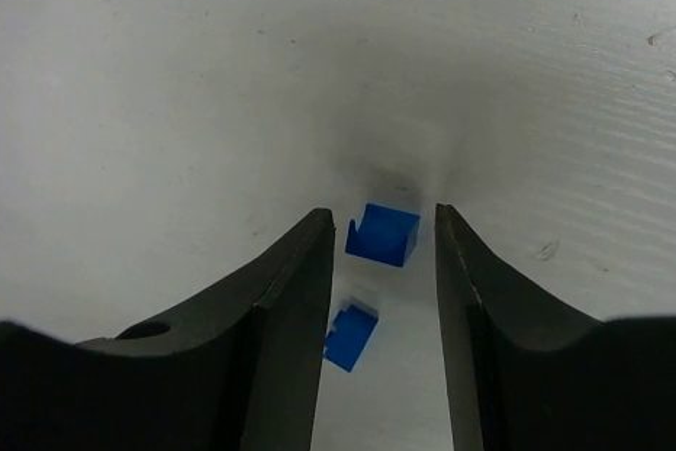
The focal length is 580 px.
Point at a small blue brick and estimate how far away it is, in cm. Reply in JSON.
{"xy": [353, 325], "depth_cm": 16.6}
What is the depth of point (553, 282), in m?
0.155
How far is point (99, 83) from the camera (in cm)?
17.6
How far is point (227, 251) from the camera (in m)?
0.178
